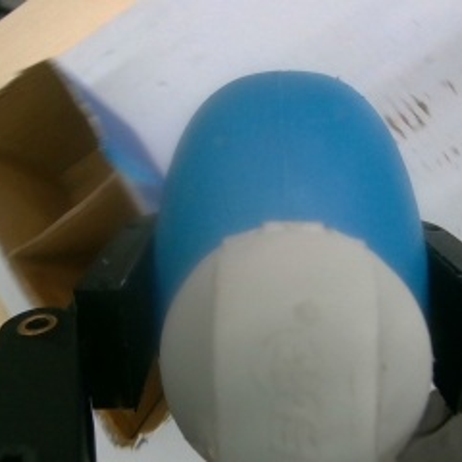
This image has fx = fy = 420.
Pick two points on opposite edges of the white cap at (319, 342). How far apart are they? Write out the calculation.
Actual size ~ 4.3 cm
Edge pixels: (162, 342), (428, 342)
Size in the image = 428 - 162 = 266 px
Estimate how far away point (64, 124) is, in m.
0.372
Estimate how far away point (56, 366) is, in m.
0.063
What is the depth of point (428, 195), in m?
0.412
